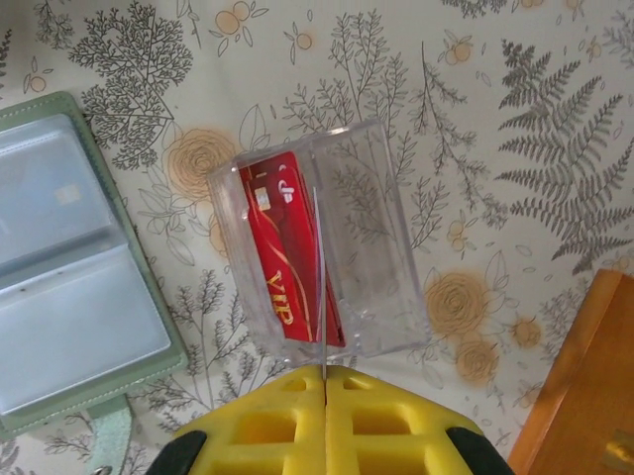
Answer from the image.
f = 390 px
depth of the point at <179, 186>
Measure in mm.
About 212 mm from the camera.

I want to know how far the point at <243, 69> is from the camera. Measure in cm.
It's roughly 21.1 cm from the lens.

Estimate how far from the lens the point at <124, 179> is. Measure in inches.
Around 8.2 in.

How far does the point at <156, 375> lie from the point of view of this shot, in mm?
215 mm.

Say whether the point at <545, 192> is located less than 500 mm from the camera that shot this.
Yes.

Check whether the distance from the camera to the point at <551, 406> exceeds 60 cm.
No.

